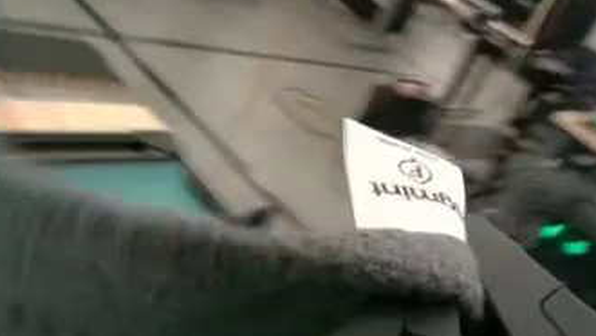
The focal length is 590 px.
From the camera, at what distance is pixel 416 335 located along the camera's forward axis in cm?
6.2

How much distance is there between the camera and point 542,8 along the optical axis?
3.00 meters

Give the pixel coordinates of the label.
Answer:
(405, 190)

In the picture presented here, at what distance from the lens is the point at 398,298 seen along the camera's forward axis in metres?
0.07

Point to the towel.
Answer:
(76, 284)

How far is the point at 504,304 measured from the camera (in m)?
0.07

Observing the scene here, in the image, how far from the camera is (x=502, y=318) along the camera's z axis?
66 mm

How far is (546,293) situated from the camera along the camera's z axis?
70 millimetres

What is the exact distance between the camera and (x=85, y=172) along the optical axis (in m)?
0.84
